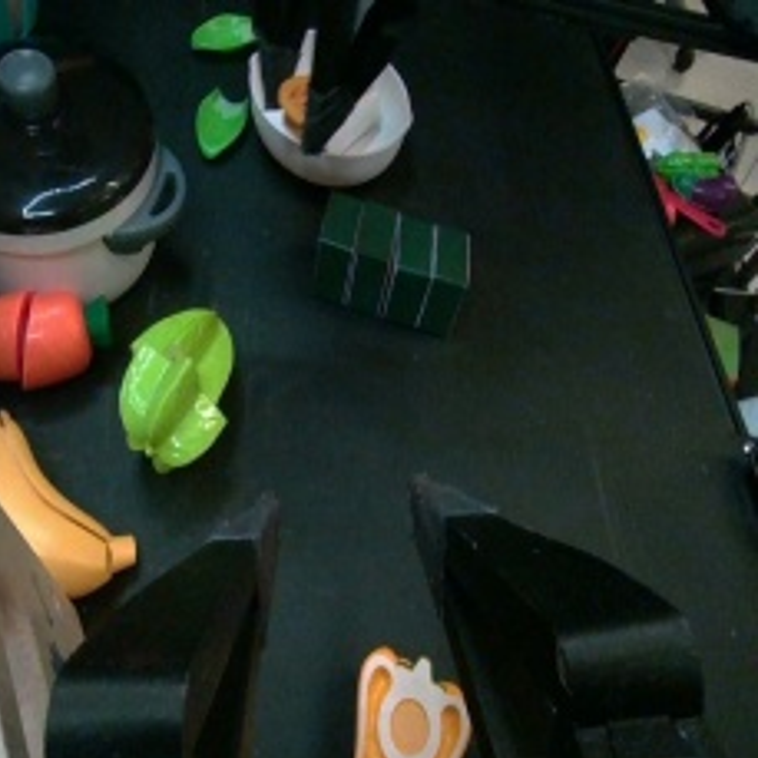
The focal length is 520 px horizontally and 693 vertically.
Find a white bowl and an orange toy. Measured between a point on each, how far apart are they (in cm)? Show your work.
White bowl: at (375, 127), depth ≈ 38.2 cm
Orange toy: at (415, 729), depth ≈ 21.1 cm
Gap across the image ≈ 25.9 cm
Depth gap = 38.2 - 21.1 = 17.1 cm
Total distance = √(gap across the image² + depth gap²) = √(25.9² + 17.1²) = 31.0 cm
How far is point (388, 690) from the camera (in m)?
0.22
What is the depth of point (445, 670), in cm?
25.5
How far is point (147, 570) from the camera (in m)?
0.25
